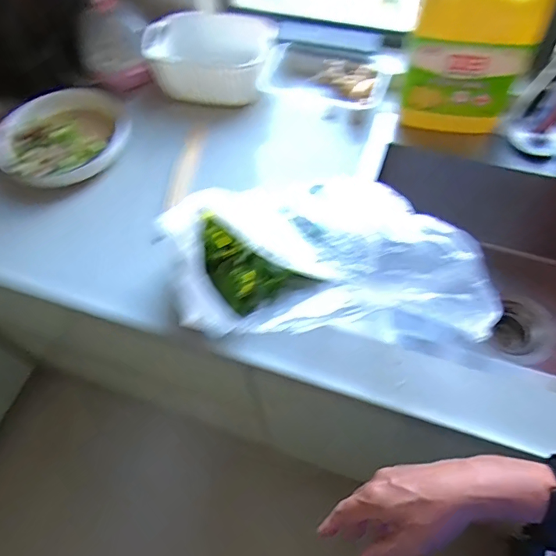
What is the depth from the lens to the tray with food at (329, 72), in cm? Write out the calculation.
Edges: (263, 68), (389, 85)
Real size parallel to the image plane ≈ 23.9 cm
Apparent size = √((389 − 263)² + (85 − 68)²) = 127 px
Focal length ≈ 460 px
Depth = focal length × real size ÷ apparent size = 460 × 23.9 ÷ 127 = 86.6 cm
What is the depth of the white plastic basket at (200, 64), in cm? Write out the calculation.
Edges: (141, 39), (276, 39)
Real size parallel to the image plane ≈ 25.8 cm
Apparent size = 276 − 141 = 135 px
Depth = focal length × real size ÷ apparent size = 460 × 25.8 ÷ 135 = 87.9 cm
